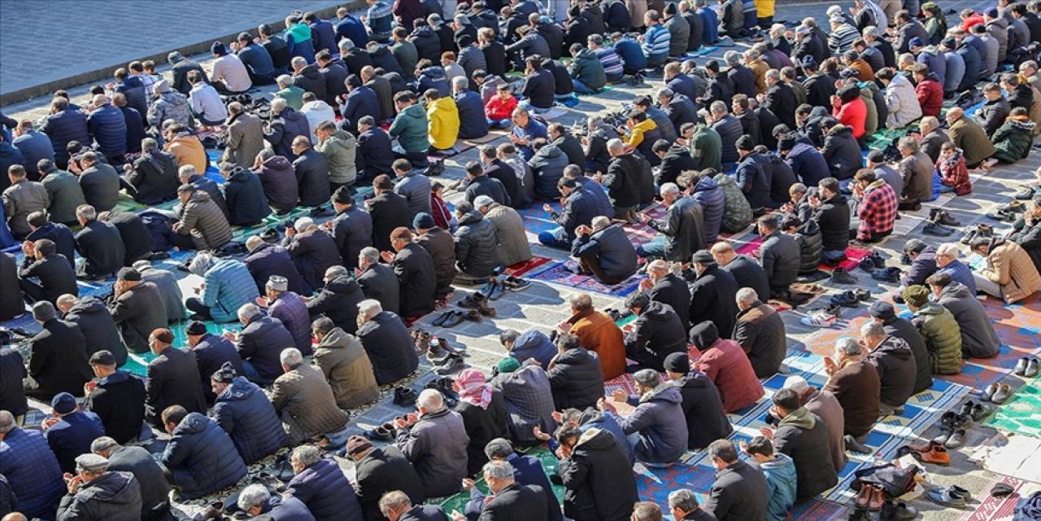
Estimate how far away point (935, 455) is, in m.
15.227
